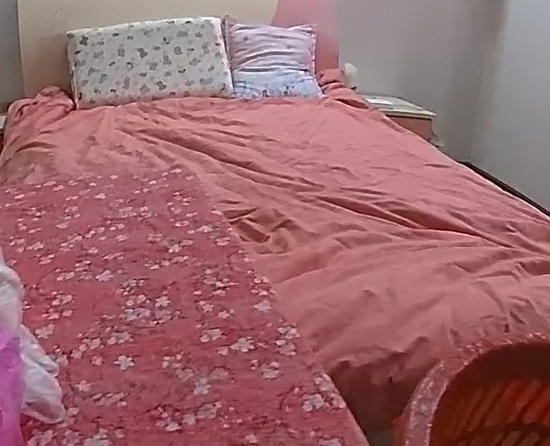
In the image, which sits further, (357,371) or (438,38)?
(438,38)

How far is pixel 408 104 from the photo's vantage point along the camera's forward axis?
9.150ft

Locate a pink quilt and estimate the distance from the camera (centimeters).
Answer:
[386,217], 117.9 centimeters

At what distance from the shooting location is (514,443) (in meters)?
0.358

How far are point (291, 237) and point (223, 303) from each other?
70.8 cm

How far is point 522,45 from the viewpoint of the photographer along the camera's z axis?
272.6cm

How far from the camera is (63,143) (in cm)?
154.6

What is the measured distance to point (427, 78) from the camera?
2.966 m

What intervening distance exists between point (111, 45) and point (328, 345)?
1.814 metres

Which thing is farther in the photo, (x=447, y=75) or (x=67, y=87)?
(x=447, y=75)

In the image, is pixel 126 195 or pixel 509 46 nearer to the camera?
pixel 126 195

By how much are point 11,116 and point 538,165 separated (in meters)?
2.690

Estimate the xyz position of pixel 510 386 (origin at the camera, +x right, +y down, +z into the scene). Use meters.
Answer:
(0.176, 0.106, 0.338)

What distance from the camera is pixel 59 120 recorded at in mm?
1815

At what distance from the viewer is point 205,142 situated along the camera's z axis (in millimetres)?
1585

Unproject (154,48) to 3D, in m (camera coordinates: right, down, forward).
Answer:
(-0.476, -0.769, 2.117)

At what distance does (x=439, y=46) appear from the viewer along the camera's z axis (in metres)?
2.912

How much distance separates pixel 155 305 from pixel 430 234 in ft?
2.927
